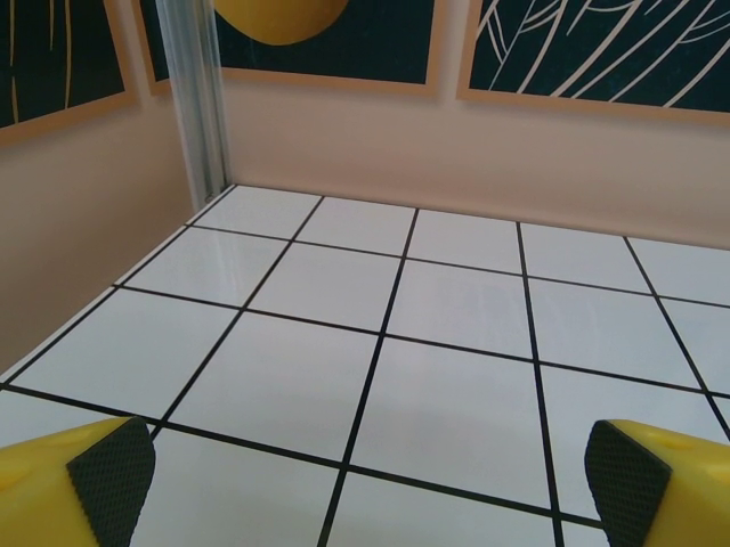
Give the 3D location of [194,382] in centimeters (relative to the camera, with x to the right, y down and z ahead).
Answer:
(-9.8, 6.2, 26.2)

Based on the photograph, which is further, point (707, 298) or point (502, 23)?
point (502, 23)

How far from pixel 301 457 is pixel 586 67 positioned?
39.9 centimetres

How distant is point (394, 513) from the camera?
202 mm

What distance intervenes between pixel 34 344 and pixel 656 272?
48.6 centimetres

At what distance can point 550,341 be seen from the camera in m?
0.30

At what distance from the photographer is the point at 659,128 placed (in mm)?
408

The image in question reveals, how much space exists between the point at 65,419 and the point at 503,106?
425 millimetres

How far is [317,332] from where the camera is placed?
302mm

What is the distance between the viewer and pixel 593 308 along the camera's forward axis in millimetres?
335

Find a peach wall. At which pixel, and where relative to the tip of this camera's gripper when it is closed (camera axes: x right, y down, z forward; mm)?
(343, 137), offset (-22, -182, 387)

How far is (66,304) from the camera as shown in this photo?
0.34 m

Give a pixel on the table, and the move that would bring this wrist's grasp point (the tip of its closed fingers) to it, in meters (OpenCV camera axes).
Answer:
(456,377), offset (0.055, 0.027, 0.179)

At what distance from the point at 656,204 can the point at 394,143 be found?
10.58 inches

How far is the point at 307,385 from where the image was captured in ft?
0.86

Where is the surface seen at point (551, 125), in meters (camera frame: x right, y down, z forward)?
(0.180, -0.144, 0.429)

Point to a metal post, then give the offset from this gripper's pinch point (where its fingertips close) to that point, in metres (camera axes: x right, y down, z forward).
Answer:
(200, 103), offset (-0.170, -0.214, 0.371)

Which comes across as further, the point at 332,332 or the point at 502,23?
the point at 502,23

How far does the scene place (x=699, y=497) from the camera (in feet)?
0.21

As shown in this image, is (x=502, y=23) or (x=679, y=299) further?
(x=502, y=23)
